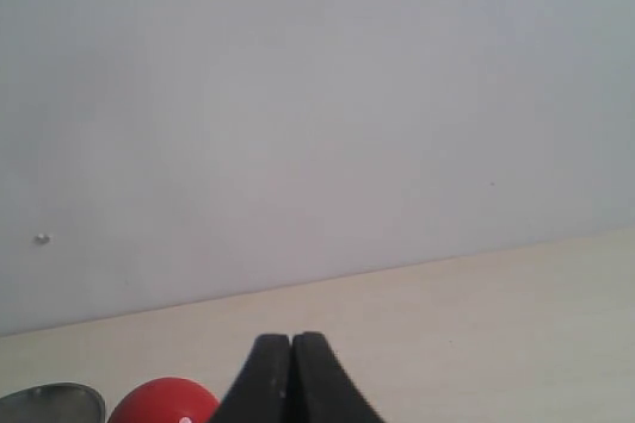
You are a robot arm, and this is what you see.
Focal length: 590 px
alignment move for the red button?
Left: 8.4 cm, down: 20.2 cm
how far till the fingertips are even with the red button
23.9 cm
